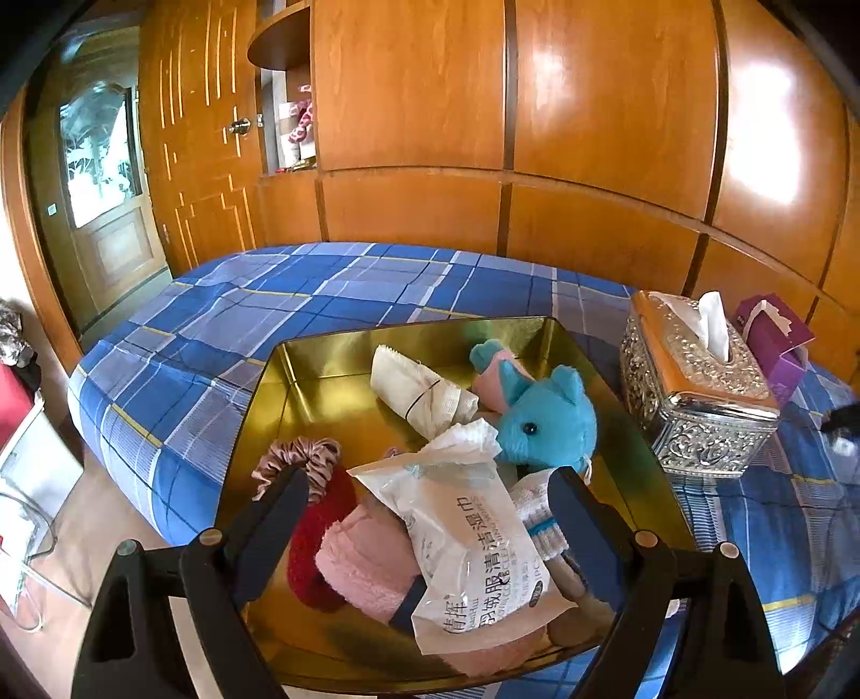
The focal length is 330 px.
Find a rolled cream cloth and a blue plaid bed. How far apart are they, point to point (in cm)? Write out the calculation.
Rolled cream cloth: at (425, 390), depth ≈ 25.1 cm
Blue plaid bed: at (301, 301), depth ≈ 46.6 cm
Difference in the image plane ≈ 22.5 cm
Depth difference = 46.6 - 25.1 = 21.5 cm
Straight-line distance = √(difference in the image plane² + depth difference²) = √(22.5² + 21.5²) = 31.1 cm
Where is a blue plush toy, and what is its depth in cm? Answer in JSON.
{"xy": [549, 420], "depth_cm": 19.6}
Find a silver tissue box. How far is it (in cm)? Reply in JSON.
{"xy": [694, 393], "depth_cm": 16.8}
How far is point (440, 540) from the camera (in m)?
0.135
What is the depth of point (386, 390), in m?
0.273
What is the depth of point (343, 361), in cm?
31.9
